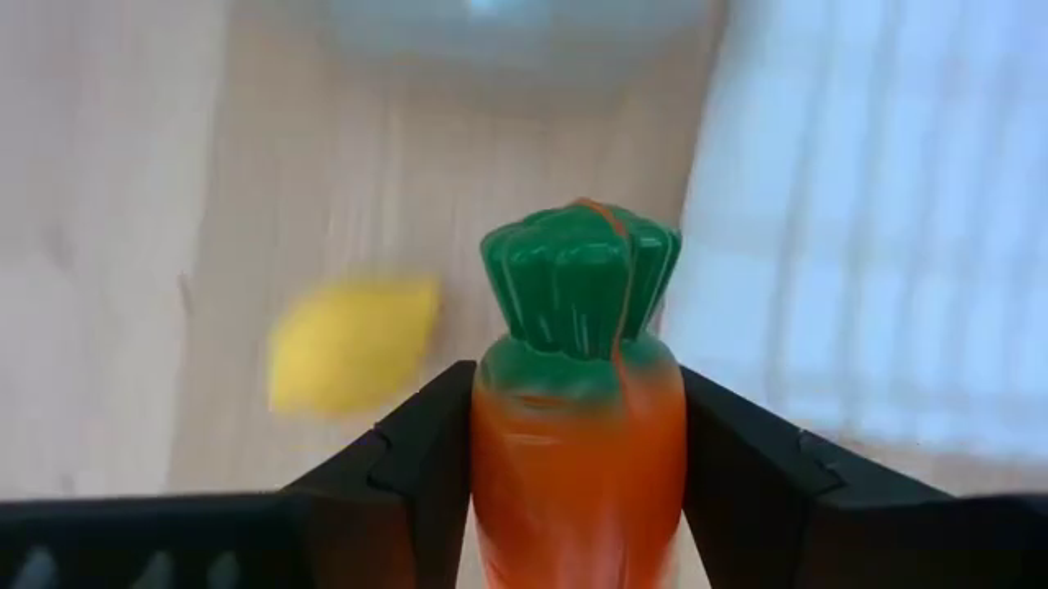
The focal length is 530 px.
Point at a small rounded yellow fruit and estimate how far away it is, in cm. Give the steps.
Position in the image: (352, 346)
Endpoints: (269, 346), (428, 346)
Span in the image = 428 - 269 = 159 px
True span ≈ 4.9 cm
Depth = focal length × true span / span in the image = 530 × 4.9 / 159 = 16.3 cm
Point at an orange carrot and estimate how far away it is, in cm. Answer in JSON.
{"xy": [577, 442], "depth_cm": 7.7}
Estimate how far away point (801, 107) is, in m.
0.17
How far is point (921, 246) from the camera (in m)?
0.17
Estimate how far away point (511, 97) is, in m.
0.19
